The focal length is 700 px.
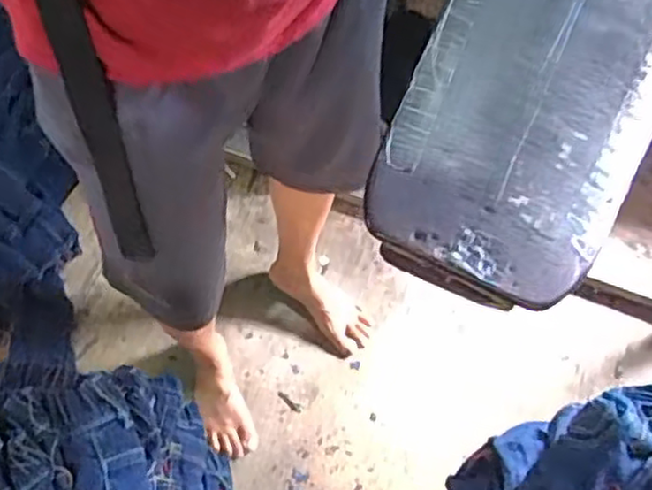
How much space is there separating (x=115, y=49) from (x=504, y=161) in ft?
1.002

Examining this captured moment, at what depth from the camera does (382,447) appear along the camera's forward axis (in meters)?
1.287

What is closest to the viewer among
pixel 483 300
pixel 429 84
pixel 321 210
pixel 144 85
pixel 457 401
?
pixel 483 300

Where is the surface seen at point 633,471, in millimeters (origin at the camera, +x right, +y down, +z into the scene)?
(305, 228, 710)

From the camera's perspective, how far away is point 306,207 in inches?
46.79

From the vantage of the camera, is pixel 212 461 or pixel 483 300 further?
pixel 212 461

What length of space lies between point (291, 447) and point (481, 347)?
440mm

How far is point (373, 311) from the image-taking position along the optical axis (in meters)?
1.414

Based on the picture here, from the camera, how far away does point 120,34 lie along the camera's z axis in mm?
529

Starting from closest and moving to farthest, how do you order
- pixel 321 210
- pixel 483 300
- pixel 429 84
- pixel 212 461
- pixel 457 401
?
pixel 483 300
pixel 429 84
pixel 212 461
pixel 321 210
pixel 457 401

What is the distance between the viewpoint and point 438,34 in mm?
552

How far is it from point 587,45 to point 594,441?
1.393 ft

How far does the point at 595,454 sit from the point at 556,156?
395mm

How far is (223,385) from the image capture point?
1262mm

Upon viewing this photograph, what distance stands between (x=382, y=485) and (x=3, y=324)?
785mm

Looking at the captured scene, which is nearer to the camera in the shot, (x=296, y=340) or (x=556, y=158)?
(x=556, y=158)

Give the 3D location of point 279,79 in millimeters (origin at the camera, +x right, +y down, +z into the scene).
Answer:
(-47, -158, 679)

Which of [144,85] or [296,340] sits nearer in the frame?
[144,85]

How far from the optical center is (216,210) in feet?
2.542

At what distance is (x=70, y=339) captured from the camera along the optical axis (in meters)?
1.358

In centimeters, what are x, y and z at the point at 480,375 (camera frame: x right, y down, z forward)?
(30.0, 26.0, 139.0)

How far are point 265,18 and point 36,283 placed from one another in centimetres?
101.3

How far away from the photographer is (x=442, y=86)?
52.7 cm
